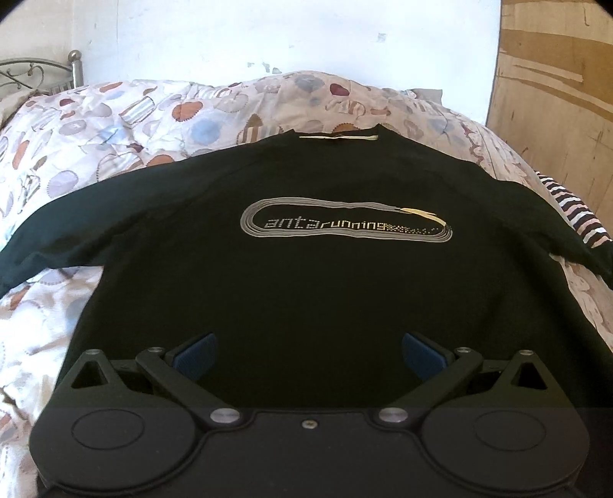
the surface at (469, 139)-the surface at (367, 178) closer to camera - The surface at (367, 178)
camera range to the surface at (263, 212) - 297mm
sensor-to-surface at (453, 282) distance - 222mm
the surface at (510, 236) depth value - 264mm
